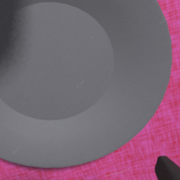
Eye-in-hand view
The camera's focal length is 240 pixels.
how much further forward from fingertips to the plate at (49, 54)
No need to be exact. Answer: ~11 centimeters
